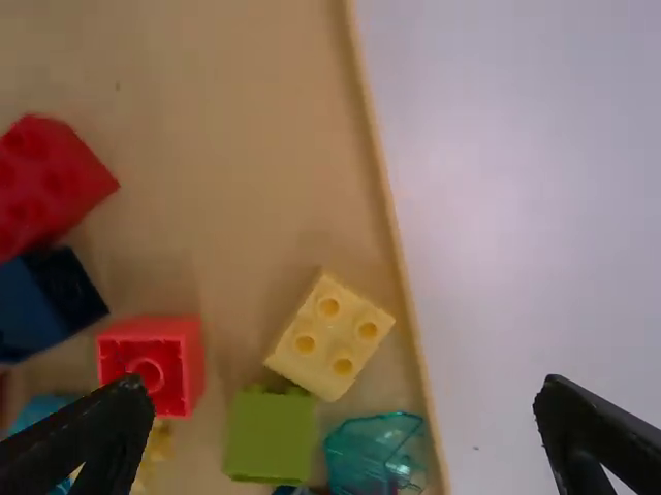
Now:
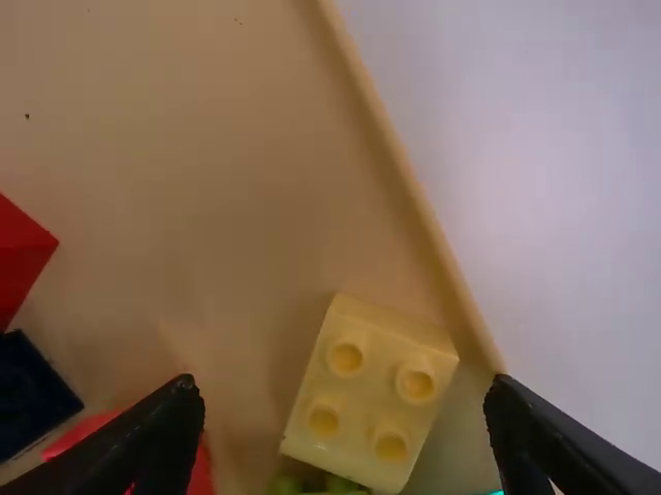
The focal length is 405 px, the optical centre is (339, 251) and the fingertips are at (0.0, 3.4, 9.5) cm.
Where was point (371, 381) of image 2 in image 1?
[340, 324]
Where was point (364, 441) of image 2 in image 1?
[325, 362]
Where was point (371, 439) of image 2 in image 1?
[331, 361]
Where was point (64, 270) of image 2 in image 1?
[118, 208]
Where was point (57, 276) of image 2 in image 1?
[111, 211]
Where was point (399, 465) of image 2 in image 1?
[344, 380]
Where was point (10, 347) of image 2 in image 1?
[62, 258]
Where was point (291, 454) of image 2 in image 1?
[271, 366]
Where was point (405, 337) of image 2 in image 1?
[368, 301]
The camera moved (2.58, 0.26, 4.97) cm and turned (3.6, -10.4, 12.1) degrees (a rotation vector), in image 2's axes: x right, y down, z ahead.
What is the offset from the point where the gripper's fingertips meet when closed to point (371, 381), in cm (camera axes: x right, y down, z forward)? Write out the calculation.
In image 1: (340, 324)
Lens distortion: small
Without the rotation = (340, 324) rotated by (-3.6, 10.4, -12.1) degrees = (433, 342)
Disparity in x = 433 − 371 = 62 px
Pixels from centre = 433 − 339 = 94 px
Depth = (focal length × move right − pixels from centre × move ahead) ÷ disparity = (405 × 2.58 − 94 × 4.97) ÷ 62 = (1044.9 − 467.18) ÷ 62 = 577.72 ÷ 62 = 9.3 cm
Right of the camera = (x − centre x) × depth ÷ focal length = (371 − 339) × 9.3 ÷ 405 = 0.7 cm
Down from the camera = (y − centre y) × depth ÷ focal length = (381 − 251) × 9.3 ÷ 405 = 3.0 cm
From the fingertips = (right, down, depth) − fingertips = (0.7, 3.0, 9.3) − (0.0, 3.4, 9.5) = (0.7, -0.4, -0.2) cm
Between the fingers? yes
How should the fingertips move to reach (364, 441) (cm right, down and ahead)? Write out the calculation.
In image 1: (325, 362)
Lens distortion: small
Without the rotation = (325, 362) rotated by (-3.6, 10.4, -12.1) degrees = (426, 384)
Disparity in x = 426 − 364 = 62 px
Pixels from centre = 426 − 339 = 87 px
Depth = (focal length × move right − pixels from centre × move ahead) ÷ disparity = (405 × 2.58 − 87 × 4.97) ÷ 62 = (1044.9 − 432.39) ÷ 62 = 612.51 ÷ 62 = 9.9 cm
Right of the camera = (x − centre x) × depth ÷ focal length = (364 − 339) × 9.9 ÷ 405 = 0.6 cm
Down from the camera = (y − centre y) × depth ÷ focal length = (441 − 251) × 9.9 ÷ 405 = 4.6 cm
From the fingertips = (right, down, depth) − fingertips = (0.6, 4.6, 9.9) − (0.0, 3.4, 9.5) = (0.6, 1.2, 0.4) cm
Between the fingers? maybe
